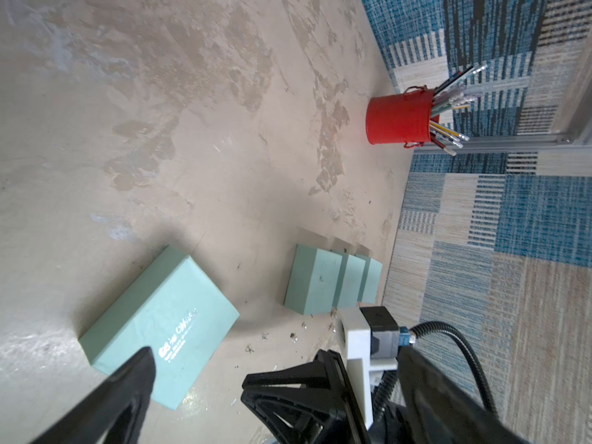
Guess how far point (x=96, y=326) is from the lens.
about 173 mm
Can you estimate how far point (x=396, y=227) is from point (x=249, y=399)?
about 674 mm
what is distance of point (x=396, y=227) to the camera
about 792 mm
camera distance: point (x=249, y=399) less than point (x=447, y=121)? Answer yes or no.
yes
